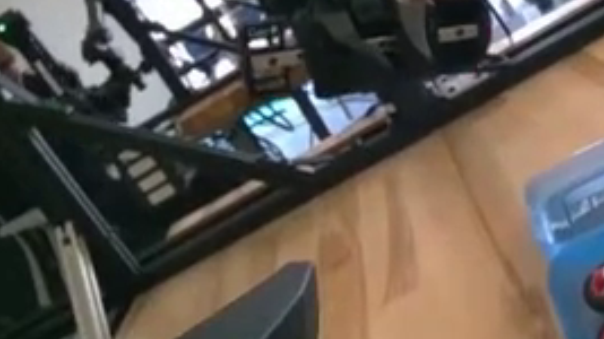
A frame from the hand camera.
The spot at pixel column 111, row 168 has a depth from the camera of 826mm.
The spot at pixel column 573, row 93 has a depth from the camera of 619mm.
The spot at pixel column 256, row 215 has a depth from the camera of 785mm.
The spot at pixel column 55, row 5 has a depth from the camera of 3428mm.
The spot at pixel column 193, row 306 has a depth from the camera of 695mm.
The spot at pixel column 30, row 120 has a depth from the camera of 754mm.
